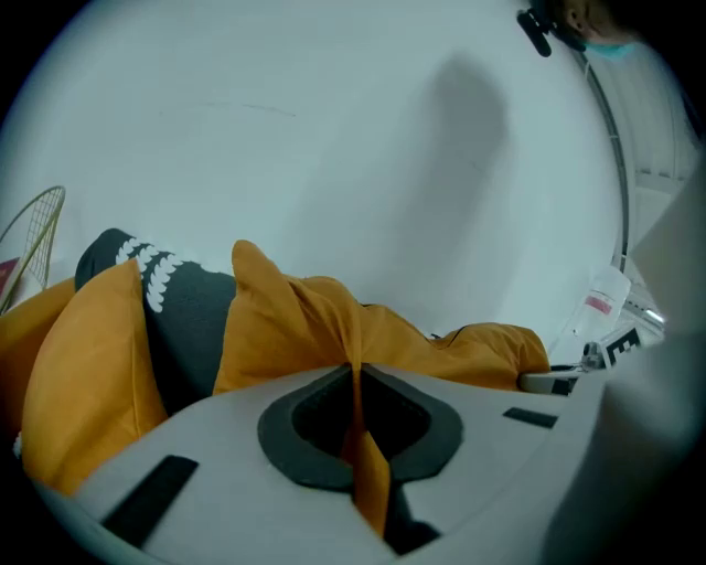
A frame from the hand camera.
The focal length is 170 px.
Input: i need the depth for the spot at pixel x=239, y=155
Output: The spot at pixel x=239, y=155 sits about 19.9 centimetres away.
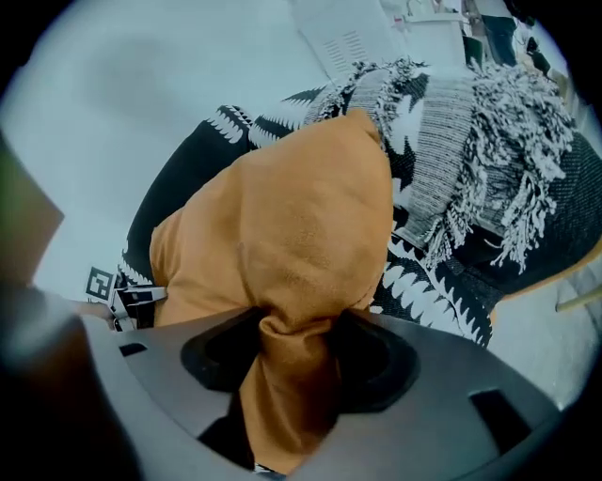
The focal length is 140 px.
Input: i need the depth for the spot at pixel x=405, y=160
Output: The spot at pixel x=405, y=160 sits about 8.5 centimetres away.
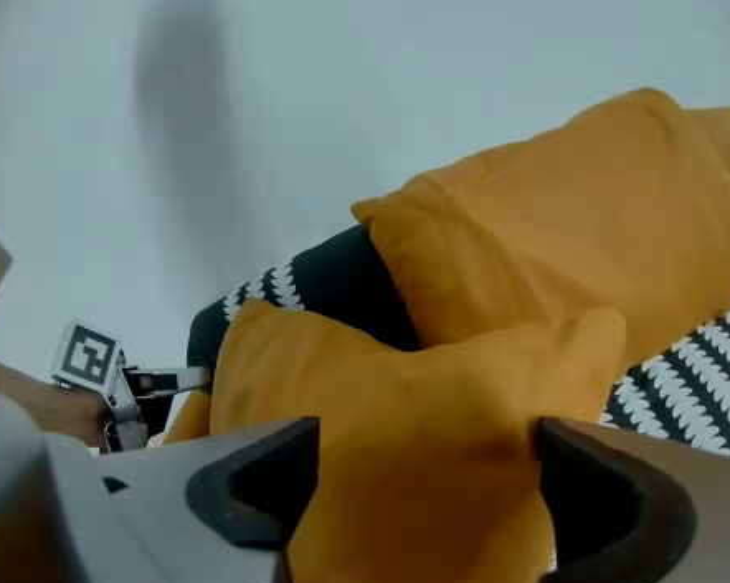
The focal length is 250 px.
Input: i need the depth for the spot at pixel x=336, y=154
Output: The spot at pixel x=336, y=154 sits about 40.0 centimetres away.
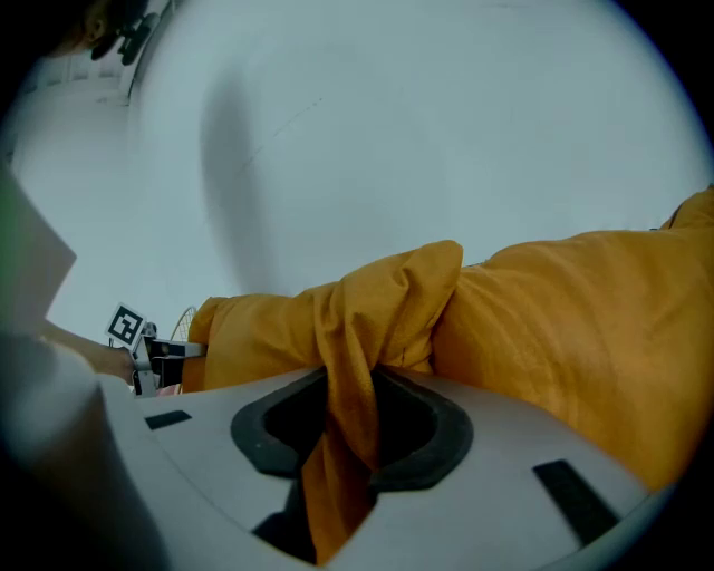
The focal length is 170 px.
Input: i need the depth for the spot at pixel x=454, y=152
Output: The spot at pixel x=454, y=152 sits about 15.2 centimetres away.
